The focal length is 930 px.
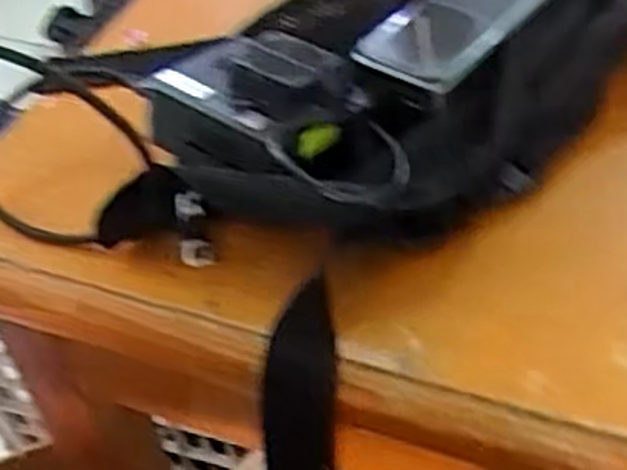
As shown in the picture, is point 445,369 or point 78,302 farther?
point 78,302

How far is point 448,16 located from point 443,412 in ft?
0.620

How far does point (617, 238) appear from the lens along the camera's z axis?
0.392 metres

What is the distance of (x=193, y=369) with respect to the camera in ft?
1.360

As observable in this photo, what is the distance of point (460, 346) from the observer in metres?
0.374

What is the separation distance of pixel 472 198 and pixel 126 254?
0.516 feet

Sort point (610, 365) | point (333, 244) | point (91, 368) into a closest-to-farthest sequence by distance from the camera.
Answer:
point (610, 365)
point (333, 244)
point (91, 368)

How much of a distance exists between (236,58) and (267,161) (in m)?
0.064

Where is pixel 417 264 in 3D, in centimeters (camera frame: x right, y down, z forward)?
(4.5, 1.2, 40.2)

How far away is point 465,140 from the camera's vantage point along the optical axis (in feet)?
1.319

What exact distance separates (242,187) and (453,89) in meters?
0.103

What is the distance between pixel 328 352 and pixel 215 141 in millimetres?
104

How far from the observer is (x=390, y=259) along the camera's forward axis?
1.313ft

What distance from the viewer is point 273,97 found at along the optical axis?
407 mm

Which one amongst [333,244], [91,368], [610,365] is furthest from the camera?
[91,368]

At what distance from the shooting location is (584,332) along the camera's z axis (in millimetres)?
366

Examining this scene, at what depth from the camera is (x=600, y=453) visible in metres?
0.344

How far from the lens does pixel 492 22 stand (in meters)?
0.434

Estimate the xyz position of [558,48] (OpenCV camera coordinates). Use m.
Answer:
(0.115, -0.087, 0.426)

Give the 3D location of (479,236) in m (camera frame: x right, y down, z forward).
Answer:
(0.073, 0.001, 0.408)

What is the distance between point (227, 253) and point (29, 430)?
63.5 cm

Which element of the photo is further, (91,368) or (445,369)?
(91,368)
